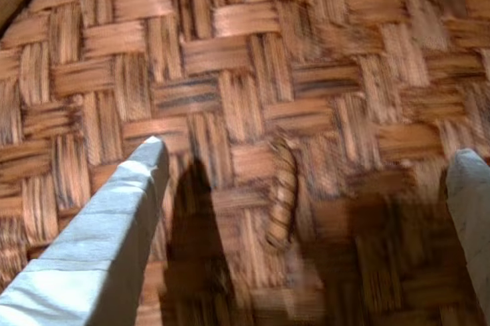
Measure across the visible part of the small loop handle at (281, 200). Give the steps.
Actual span ≈ 4.0 cm
Endpoints: (278, 253), (285, 140)
Span in pixels = √((285 - 278)² + (253 - 140)²) = 113 px
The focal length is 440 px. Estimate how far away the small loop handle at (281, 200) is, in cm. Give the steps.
Distance from the camera = focal length × actual span / span in pixels = 440 × 4.0 / 113 = 15.6 cm
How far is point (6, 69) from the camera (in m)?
0.169
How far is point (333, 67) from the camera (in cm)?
16.1
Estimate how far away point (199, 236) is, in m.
0.152
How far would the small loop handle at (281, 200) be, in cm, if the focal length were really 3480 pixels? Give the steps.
Distance from the camera = focal length × actual span / span in pixels = 3480 × 4.0 / 113 = 123.2 cm
